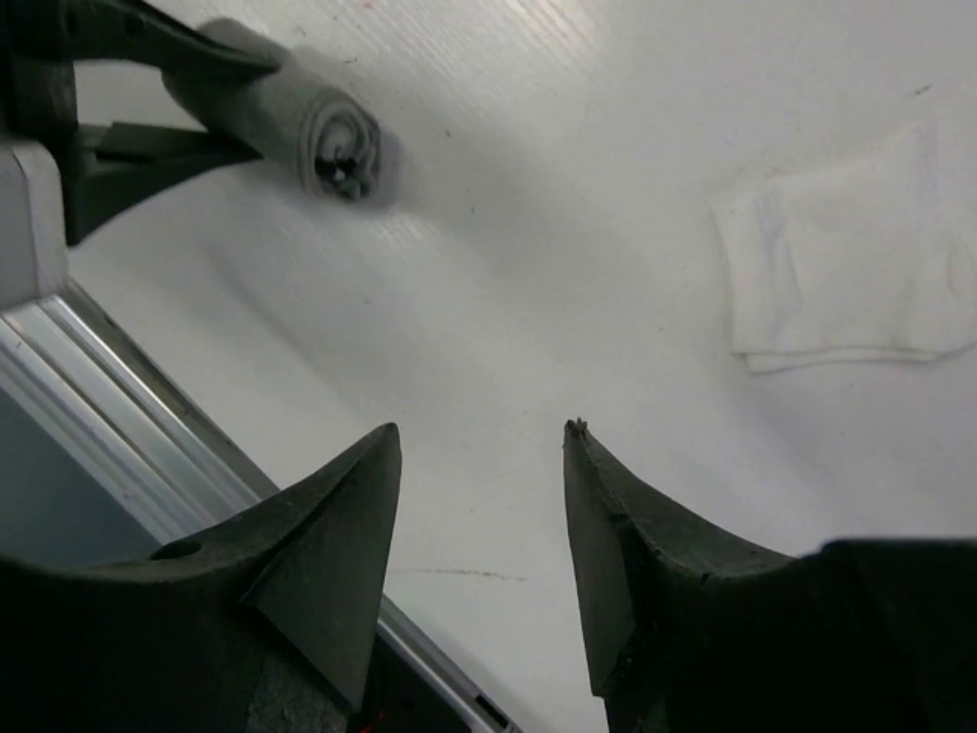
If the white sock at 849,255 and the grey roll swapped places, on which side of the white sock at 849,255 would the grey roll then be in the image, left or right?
right
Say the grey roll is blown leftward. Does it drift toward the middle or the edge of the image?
the edge
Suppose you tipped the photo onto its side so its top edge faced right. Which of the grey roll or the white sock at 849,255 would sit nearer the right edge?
the grey roll
